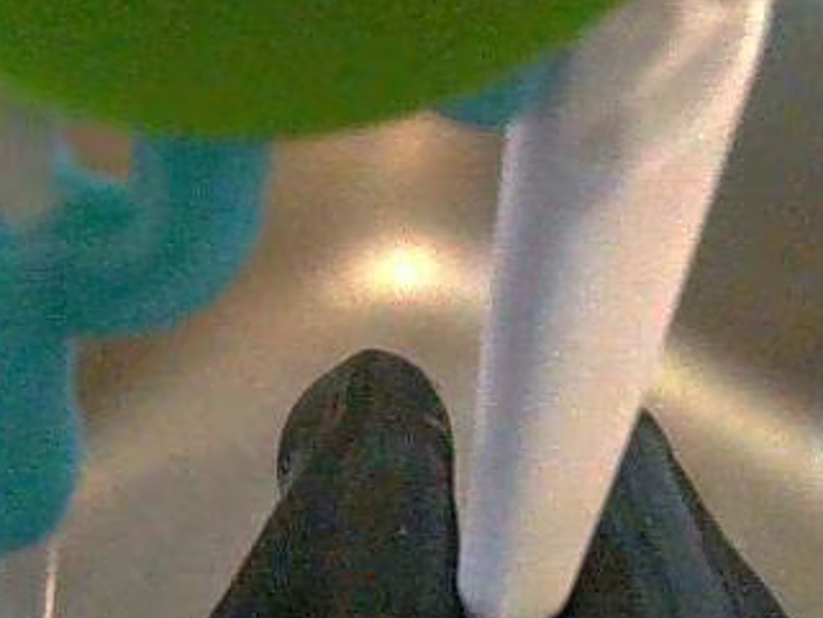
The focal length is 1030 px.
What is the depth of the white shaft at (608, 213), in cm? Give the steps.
True span ≈ 1.1 cm
Edge pixels: (503, 179), (696, 242)
Apparent span = sqrt((696 - 503)^2 + (242 - 179)^2) = 203 px
Depth = focal length * true span / apparent span = 1030 * 1.1 / 203 = 5.6 cm
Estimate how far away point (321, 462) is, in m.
0.075
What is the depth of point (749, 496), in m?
0.274
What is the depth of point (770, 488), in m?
0.274
